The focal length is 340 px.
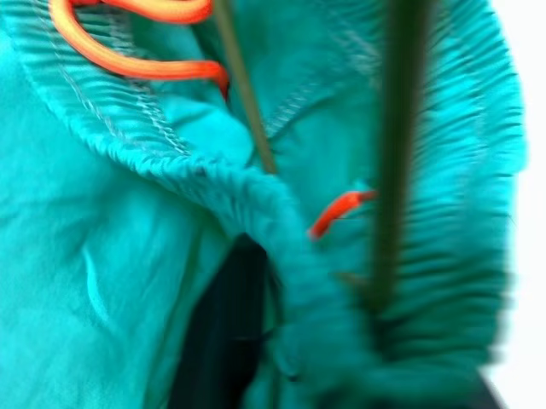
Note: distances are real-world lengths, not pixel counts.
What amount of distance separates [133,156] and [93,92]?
0.077 feet

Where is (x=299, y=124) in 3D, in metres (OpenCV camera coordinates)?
(0.010, -0.027, 0.113)

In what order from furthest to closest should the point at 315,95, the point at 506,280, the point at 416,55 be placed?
1. the point at 315,95
2. the point at 506,280
3. the point at 416,55

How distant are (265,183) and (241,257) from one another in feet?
0.052

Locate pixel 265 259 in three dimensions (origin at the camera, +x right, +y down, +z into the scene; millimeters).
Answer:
(-1, 11, 69)

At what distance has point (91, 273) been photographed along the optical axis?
0.093 m

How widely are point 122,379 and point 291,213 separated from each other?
0.068m

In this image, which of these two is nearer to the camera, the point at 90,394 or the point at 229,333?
the point at 229,333

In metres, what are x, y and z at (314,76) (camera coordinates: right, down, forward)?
(0.015, -0.043, 0.112)

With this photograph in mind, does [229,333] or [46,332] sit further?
[46,332]

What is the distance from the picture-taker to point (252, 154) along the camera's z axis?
0.103 meters

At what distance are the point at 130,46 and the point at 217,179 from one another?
5.5cm

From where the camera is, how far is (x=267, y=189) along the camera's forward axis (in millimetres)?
67

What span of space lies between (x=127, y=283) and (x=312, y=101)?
0.266 feet

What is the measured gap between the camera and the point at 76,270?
9.2 centimetres

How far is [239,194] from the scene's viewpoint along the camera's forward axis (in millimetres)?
70

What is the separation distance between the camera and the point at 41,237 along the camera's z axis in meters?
0.089

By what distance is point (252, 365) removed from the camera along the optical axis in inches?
2.37

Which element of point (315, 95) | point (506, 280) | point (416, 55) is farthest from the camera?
point (315, 95)

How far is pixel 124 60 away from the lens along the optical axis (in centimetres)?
8.6

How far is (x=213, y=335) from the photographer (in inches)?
2.39

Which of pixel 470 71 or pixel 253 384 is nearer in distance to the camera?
pixel 253 384

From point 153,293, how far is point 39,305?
2.9 centimetres
